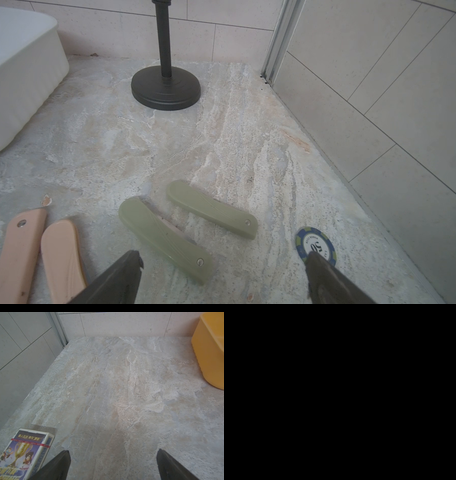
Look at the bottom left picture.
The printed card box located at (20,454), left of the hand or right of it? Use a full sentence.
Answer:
To grasp the printed card box located at (20,454), the jaws have to slide left.
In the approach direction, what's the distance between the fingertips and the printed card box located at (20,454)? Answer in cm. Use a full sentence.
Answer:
Along the gripper's pointing direction, the printed card box located at (20,454) lies ahead of the fingertips by 2.7 centimeters.
